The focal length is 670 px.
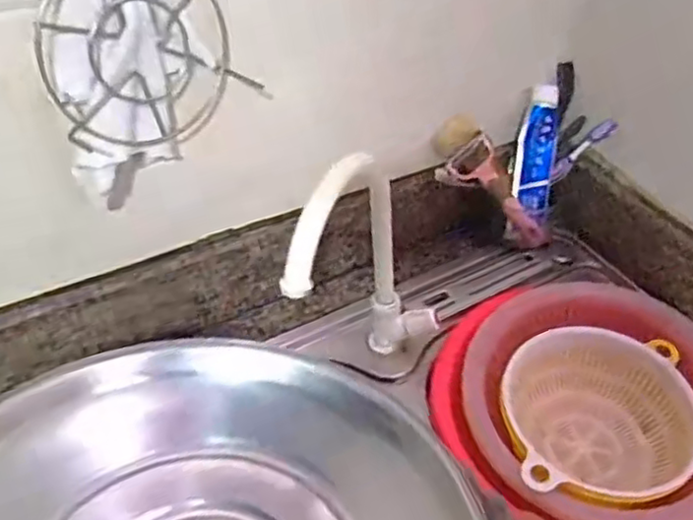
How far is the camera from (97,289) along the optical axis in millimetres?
667

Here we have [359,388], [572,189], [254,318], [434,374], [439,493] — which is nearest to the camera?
[439,493]

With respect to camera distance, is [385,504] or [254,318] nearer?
[385,504]

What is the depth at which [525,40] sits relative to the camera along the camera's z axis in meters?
0.66

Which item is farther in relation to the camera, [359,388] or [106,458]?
[359,388]

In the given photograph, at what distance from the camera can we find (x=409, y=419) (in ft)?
1.85

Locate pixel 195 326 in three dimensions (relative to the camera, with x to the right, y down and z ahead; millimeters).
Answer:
(-156, 70, 736)

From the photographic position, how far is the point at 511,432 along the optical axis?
2.140 feet

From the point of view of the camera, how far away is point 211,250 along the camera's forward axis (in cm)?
70.3

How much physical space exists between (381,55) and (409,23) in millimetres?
42

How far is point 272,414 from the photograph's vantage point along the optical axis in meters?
0.57

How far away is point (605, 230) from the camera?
2.673 ft

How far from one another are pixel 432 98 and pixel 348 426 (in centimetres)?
34.9

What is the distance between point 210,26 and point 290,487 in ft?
1.24

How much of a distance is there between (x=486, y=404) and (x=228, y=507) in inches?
10.84

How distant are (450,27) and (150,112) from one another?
0.28 m

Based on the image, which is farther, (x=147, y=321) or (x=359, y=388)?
(x=147, y=321)

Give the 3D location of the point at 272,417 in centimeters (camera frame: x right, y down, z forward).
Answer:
(-5.9, 13.0, 56.8)

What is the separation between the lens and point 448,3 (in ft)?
1.98

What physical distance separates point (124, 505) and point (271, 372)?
0.15 m

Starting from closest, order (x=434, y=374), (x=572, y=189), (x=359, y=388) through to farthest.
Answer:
(x=359, y=388) < (x=434, y=374) < (x=572, y=189)

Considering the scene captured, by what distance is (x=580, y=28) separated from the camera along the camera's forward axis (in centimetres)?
72.3

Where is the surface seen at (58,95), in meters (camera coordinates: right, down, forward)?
(-0.207, -0.121, 0.516)
